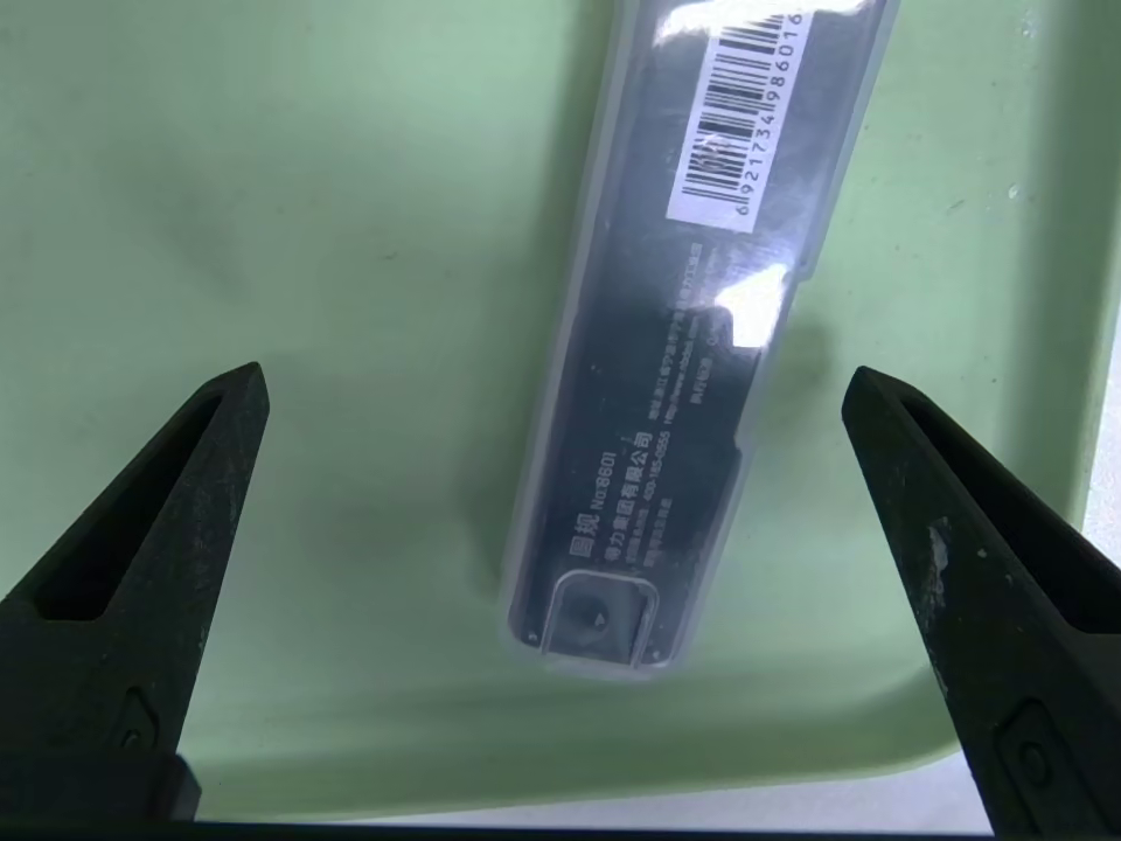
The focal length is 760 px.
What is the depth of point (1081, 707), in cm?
6.7
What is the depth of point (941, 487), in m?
0.09
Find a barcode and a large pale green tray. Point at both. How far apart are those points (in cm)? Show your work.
Barcode: at (753, 54), depth ~ 10.1 cm
Large pale green tray: at (89, 200), depth ~ 12.7 cm
Offset across the image ~ 10.4 cm
Depth offset = 12.7 - 10.1 = 2.6 cm
Distance = sqrt(offset across the image**2 + depth offset**2) = sqrt(10.4**2 + 2.6**2) = 10.7 cm
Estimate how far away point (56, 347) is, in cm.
13.7
